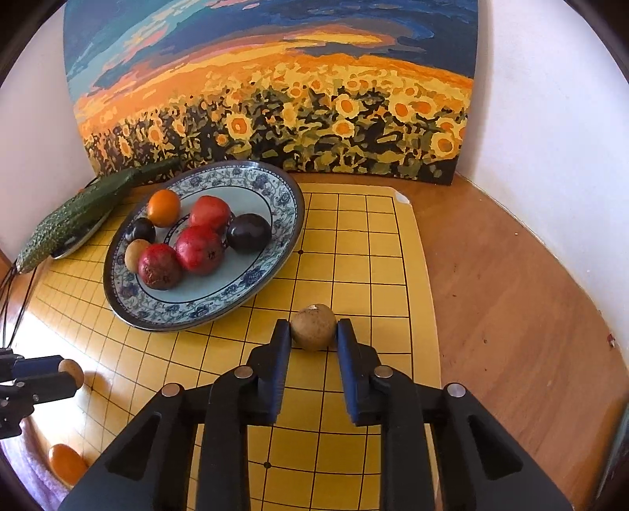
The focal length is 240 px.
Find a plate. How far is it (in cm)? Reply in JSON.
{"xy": [252, 187], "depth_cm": 20.5}
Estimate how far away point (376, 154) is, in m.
0.210
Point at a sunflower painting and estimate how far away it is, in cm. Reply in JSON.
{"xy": [300, 85], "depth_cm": 16.8}
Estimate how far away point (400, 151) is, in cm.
20.3
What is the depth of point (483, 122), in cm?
16.9
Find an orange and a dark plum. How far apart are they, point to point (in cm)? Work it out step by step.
Orange: at (164, 206), depth: about 16.8 cm
Dark plum: at (247, 231), depth: about 14.5 cm
Offset across the image: about 8.7 cm
Depth offset = 16.8 - 14.5 = 2.3 cm
Straight-line distance = sqrt(offset across the image^2 + depth offset^2) = sqrt(8.7^2 + 2.3^2) = 9.0 cm
